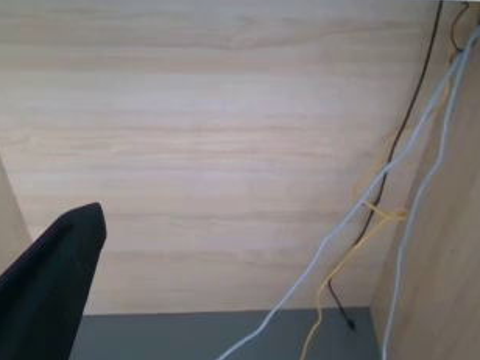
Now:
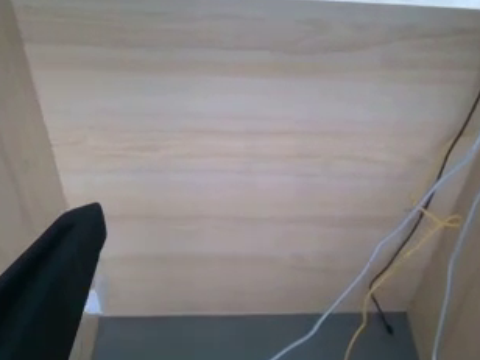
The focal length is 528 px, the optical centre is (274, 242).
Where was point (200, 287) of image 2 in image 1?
[158, 284]
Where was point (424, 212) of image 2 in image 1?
[370, 206]
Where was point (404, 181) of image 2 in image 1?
[352, 175]
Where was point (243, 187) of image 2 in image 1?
[192, 184]
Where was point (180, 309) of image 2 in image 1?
[140, 306]
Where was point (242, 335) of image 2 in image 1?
[202, 332]
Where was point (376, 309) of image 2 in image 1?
[335, 304]
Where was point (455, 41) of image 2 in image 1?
[389, 35]
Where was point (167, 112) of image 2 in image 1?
[108, 110]
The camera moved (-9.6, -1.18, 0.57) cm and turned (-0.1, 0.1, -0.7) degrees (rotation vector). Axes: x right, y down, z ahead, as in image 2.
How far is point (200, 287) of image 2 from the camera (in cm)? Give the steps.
In image 1: (158, 284)
Lens distortion: small
Corrected for the turn = (158, 284) rotated by (0.1, -0.1, 0.7) degrees = (157, 282)
Parallax in x = 157 − 200 = -43 px
Pixels from centre = 157 − 274 = -117 px
Depth = (focal length × move right − pixels from centre × move ahead) / parallax = (528 × (-9.6) − (-117) × 0.57) / (-43) = (-5068.8 − (-66.69)) / (-43) = -5002.11 / (-43) = 116.3 cm
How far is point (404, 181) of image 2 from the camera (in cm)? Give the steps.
In image 1: (352, 175)
Lens distortion: small
Corrected for the turn = (352, 175) rotated by (0.1, -0.1, 0.7) degrees = (352, 175)
Parallax in x = 352 − 404 = -52 px
Pixels from centre = 352 − 274 = 78 px
Depth = (focal length × move right − pixels from centre × move ahead) / parallax = (528 × (-9.6) − 78 × 0.57) / (-52) = (-5068.8 − 44.46) / (-52) = -5113.26 / (-52) = 98.3 cm
